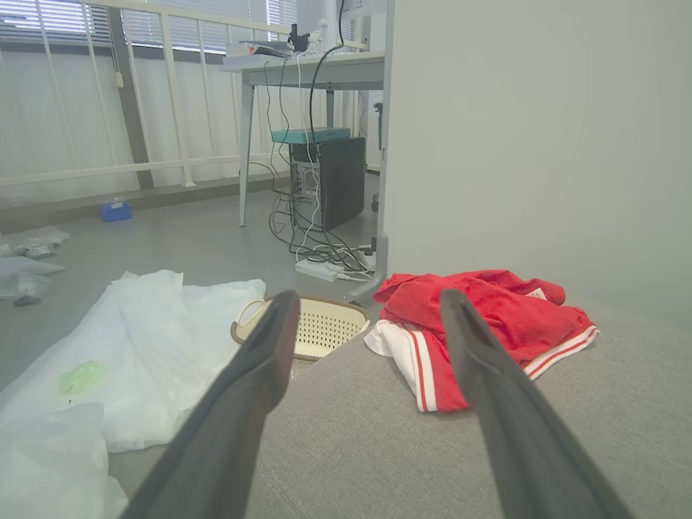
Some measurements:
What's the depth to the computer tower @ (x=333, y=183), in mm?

1841

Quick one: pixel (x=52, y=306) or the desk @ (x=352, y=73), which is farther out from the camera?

pixel (x=52, y=306)

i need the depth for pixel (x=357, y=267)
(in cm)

153.3

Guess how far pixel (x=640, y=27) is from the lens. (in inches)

22.3

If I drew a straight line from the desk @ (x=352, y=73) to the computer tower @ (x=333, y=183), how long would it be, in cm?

75.0

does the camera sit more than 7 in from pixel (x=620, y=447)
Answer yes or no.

Yes

